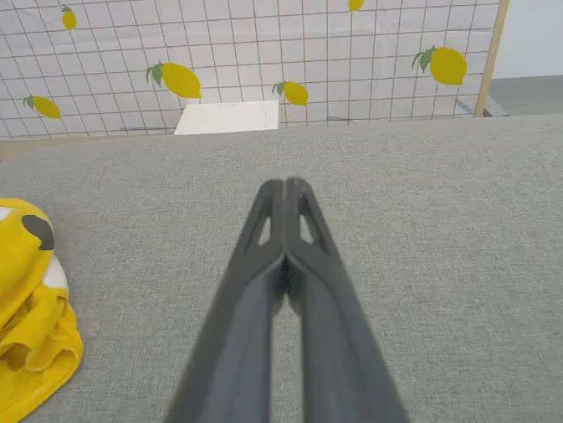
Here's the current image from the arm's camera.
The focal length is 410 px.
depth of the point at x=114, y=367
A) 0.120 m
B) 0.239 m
B
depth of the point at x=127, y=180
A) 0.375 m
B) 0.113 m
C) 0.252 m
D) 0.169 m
A
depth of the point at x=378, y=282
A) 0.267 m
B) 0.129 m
A
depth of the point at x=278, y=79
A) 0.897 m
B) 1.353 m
A
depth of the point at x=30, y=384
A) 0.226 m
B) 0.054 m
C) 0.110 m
A
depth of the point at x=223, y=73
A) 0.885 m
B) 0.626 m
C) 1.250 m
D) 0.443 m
A
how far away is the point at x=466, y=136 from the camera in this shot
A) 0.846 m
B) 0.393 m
B
